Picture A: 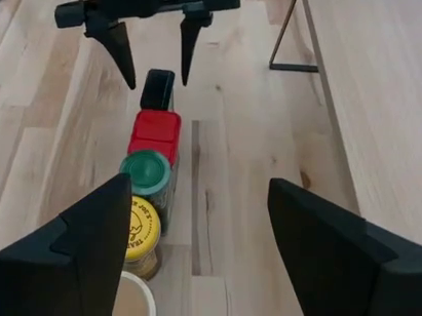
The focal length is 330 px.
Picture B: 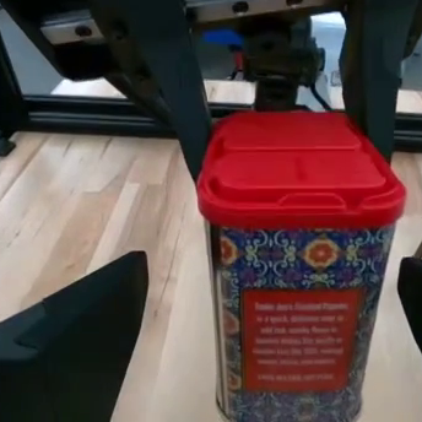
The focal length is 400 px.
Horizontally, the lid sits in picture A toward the left.
